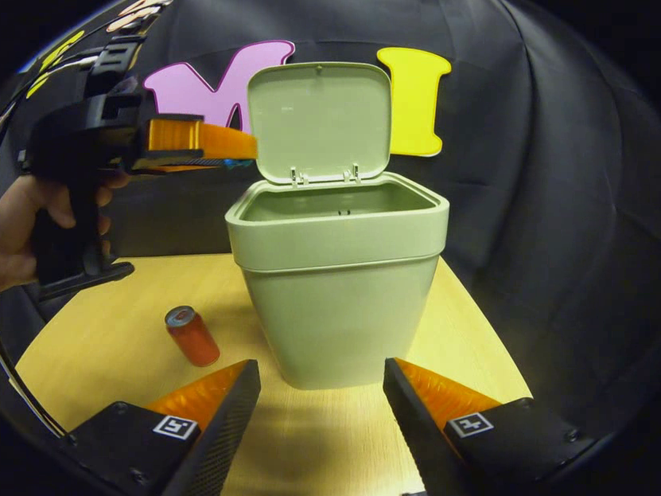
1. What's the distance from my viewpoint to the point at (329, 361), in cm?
approx. 26.9 cm
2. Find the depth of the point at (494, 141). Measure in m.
approx. 0.480 m
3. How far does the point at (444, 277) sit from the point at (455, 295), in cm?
approx. 7.5 cm
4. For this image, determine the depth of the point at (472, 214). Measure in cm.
approx. 61.1 cm
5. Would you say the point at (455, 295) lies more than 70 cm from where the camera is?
no
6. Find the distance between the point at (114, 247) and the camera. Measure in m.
approx. 0.651 m
